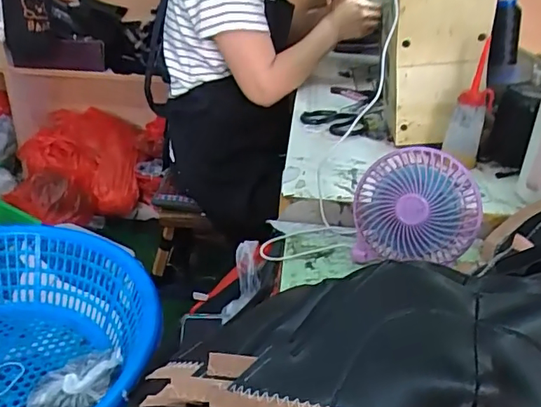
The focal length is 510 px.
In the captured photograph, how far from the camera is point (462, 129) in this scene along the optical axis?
746 mm

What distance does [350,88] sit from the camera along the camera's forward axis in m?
1.112

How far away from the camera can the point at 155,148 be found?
1.950 m

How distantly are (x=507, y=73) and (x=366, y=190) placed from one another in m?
0.384

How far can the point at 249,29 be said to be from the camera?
3.246ft

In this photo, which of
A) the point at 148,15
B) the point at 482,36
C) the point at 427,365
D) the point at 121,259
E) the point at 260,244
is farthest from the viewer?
the point at 148,15

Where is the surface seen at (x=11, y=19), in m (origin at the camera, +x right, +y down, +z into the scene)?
(-0.712, -0.506, 1.407)

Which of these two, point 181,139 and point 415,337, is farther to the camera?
point 181,139

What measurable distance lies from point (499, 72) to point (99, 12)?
1.210 metres

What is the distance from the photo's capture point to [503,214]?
647mm

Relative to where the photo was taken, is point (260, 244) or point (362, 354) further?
point (260, 244)

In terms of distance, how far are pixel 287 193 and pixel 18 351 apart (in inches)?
19.82

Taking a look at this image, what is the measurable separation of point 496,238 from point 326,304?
0.334 m

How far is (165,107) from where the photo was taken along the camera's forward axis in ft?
3.819

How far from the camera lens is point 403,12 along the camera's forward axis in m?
0.737

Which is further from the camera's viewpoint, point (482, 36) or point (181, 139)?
point (181, 139)

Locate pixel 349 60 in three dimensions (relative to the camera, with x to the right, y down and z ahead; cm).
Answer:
(19.8, -35.9, 128.7)

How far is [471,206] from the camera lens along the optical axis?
0.536 m

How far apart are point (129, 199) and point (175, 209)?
2.427 ft

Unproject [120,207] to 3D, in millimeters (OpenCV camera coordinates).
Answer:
(-563, 14, 1916)

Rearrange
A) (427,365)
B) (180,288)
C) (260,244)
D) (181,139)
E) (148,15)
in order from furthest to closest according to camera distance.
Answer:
(148,15) → (180,288) → (181,139) → (260,244) → (427,365)

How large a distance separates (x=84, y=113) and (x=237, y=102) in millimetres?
1033

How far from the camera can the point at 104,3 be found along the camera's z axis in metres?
1.646
